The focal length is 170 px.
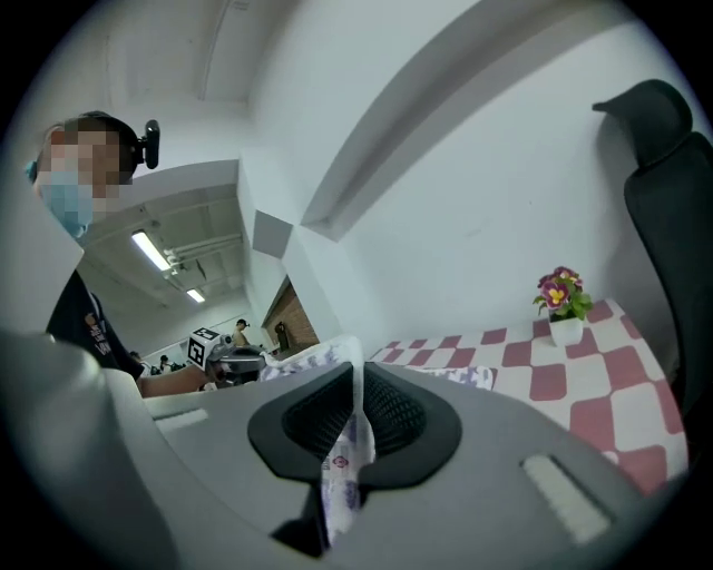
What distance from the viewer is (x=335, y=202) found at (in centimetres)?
77.2

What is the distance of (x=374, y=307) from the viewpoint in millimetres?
834

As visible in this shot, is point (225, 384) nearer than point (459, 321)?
Yes

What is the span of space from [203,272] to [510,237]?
4.848 meters

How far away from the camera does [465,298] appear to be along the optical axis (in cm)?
49.1

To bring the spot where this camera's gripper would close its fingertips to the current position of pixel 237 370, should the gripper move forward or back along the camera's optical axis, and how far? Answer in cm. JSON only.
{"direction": "forward", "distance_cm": 17.9}

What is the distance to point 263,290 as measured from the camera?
7.776ft

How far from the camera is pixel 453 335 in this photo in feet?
1.799

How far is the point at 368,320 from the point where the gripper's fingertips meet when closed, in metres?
0.751

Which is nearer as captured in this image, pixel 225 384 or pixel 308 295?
pixel 225 384

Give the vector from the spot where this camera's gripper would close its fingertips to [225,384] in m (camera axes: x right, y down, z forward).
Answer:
(-0.295, 0.184, 0.180)

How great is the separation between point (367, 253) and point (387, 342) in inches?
18.52

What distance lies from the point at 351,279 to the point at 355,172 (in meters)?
0.507

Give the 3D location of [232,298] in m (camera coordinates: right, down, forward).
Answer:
(-4.152, 0.589, 4.758)

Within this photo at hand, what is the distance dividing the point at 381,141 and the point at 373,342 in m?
0.870

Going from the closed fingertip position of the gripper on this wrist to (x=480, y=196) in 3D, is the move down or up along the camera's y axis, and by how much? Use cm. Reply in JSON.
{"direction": "up", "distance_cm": 28.6}

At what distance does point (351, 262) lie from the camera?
2.812 feet

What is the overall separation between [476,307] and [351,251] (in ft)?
1.956

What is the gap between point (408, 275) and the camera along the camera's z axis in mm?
633

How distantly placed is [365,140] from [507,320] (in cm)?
72.8

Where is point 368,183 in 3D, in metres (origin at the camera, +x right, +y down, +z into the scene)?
(0.040, -0.398, 0.624)

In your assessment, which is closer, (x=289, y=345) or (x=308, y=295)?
(x=308, y=295)

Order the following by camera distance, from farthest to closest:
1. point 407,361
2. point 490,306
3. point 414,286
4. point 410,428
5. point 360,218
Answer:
point 360,218 → point 414,286 → point 407,361 → point 490,306 → point 410,428

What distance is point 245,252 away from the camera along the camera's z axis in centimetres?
271.4

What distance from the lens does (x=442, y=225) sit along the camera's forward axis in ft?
1.574

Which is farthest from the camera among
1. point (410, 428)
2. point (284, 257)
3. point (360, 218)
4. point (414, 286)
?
point (284, 257)

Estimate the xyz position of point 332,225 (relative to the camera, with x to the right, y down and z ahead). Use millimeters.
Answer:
(-139, -301, 874)
